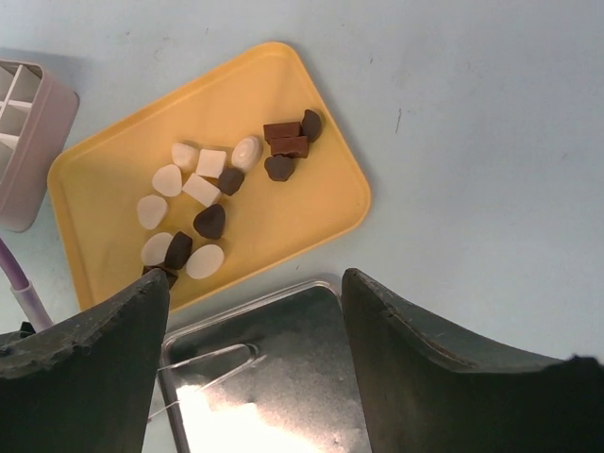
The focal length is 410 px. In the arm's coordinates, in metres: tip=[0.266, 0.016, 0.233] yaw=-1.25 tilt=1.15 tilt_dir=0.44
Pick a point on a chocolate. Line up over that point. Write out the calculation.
Chocolate: at (209, 222)
Where the gripper would land: (321, 309)
Error right in the image: about -0.099 m
Error up in the image: about 0.081 m
Image right, in the arm's axes = (cos(yaw), sin(yaw)) = (cos(-1.25), sin(-1.25)) = (0.315, -0.949)
Image up, in the arm's axes = (-sin(yaw), cos(yaw)) = (0.949, 0.315)
Move = error right * image right + error up * image up = -0.099 * (0.315, -0.949) + 0.081 * (0.949, 0.315) = (0.046, 0.119) m
Goal = tip + move = (0.266, 0.016) + (0.046, 0.119) = (0.312, 0.135) m
Length of the move = sqrt(0.046^2 + 0.119^2) = 0.128 m
Lined up before moving (within 0.02 m)? 0.128 >= 0.02, so no
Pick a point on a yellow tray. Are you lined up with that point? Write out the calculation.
Yellow tray: at (286, 216)
Where the gripper would land: (321, 309)
Error right in the image: about -0.028 m
Error up in the image: about 0.086 m
Image right, in the arm's axes = (cos(yaw), sin(yaw)) = (cos(-1.25), sin(-1.25)) = (0.315, -0.949)
Image up, in the arm's axes = (-sin(yaw), cos(yaw)) = (0.949, 0.315)
Move = error right * image right + error up * image up = -0.028 * (0.315, -0.949) + 0.086 * (0.949, 0.315) = (0.073, 0.054) m
Goal = tip + move = (0.266, 0.016) + (0.073, 0.054) = (0.339, 0.070) m
Length of the move = sqrt(0.073^2 + 0.054^2) = 0.091 m
Lined up (within 0.02 m)? 0.091 >= 0.02, so no
